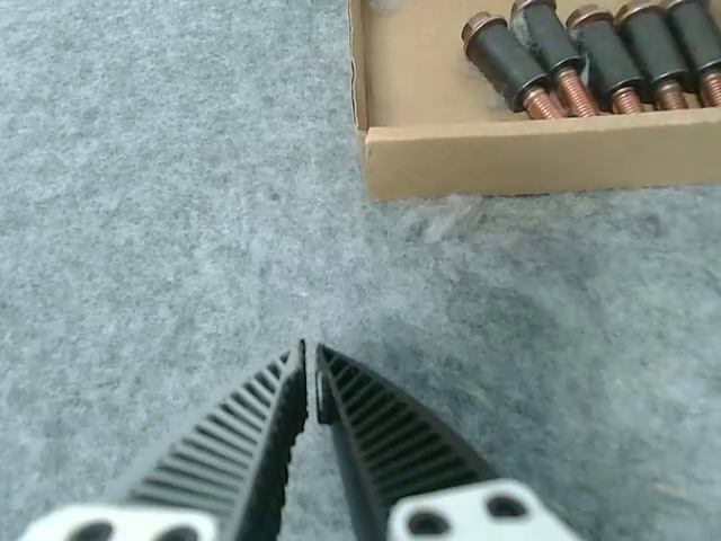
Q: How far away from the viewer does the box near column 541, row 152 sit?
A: 168 millimeters.
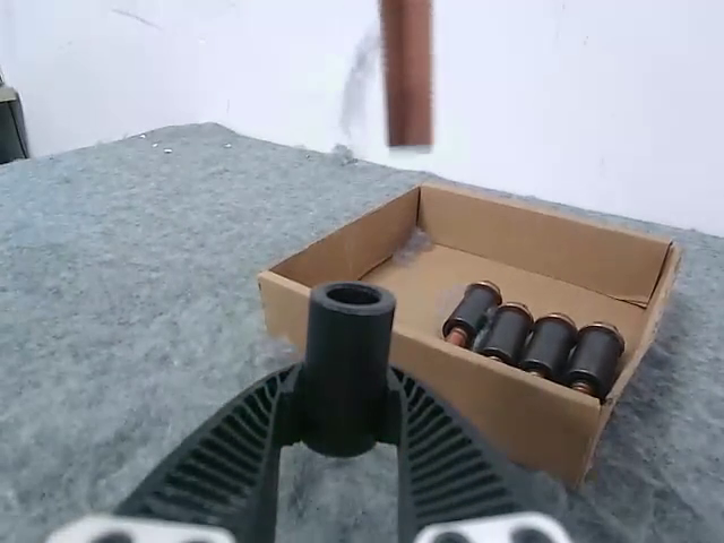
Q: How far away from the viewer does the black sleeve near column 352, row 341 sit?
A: 99 millimeters.
